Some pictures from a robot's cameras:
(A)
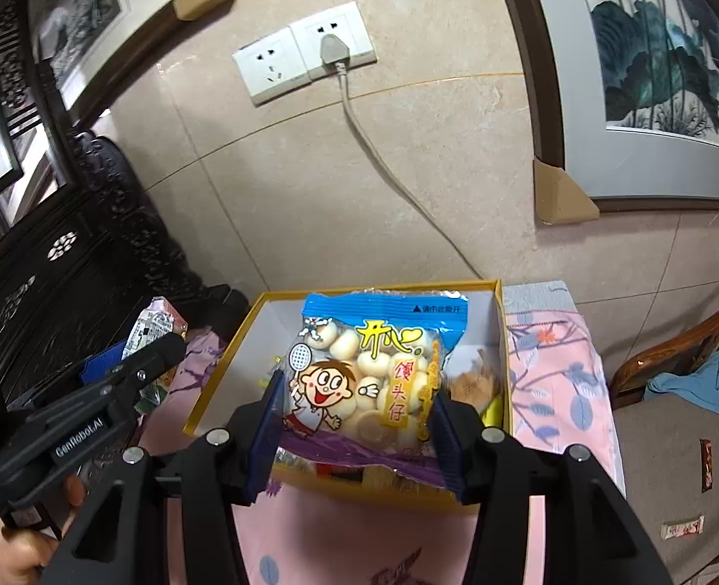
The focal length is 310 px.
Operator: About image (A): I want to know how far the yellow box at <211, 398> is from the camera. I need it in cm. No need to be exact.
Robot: 32
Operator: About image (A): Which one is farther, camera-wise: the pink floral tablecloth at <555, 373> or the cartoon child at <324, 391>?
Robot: pink floral tablecloth
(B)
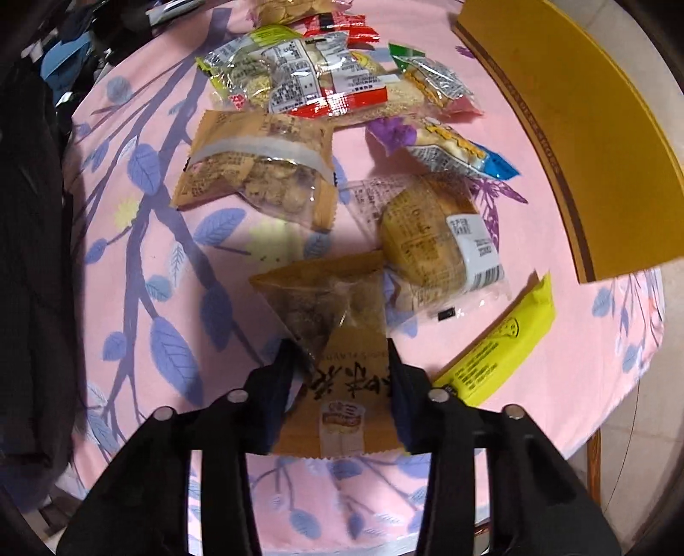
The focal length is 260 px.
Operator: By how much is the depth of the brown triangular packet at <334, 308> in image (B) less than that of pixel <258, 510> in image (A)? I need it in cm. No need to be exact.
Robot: 18
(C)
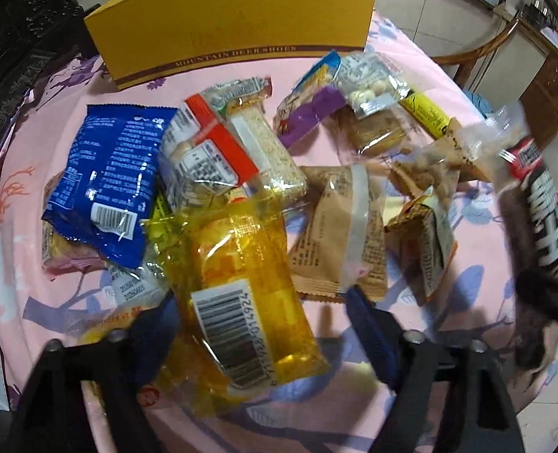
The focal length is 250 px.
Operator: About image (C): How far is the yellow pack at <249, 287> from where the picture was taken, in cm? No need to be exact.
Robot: 10
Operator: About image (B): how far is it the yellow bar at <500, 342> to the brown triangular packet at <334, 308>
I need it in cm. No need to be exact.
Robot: 9
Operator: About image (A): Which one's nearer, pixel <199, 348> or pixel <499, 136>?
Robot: pixel <499, 136>
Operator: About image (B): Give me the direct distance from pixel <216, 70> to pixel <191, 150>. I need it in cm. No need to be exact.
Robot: 9
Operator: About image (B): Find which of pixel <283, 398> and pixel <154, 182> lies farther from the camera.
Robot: pixel <154, 182>
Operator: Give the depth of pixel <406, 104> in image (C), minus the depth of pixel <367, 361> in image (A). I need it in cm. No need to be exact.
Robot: 10
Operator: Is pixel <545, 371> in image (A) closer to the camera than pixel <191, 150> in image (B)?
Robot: No.
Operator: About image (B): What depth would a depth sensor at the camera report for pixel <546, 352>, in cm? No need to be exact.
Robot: 14
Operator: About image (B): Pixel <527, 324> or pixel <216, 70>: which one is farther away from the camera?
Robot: pixel <216, 70>
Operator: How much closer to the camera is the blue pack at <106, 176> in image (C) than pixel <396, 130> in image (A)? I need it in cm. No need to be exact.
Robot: 22
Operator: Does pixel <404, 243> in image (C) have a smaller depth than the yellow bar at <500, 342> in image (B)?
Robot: No.
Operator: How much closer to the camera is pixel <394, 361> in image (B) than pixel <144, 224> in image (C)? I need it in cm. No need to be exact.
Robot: 3
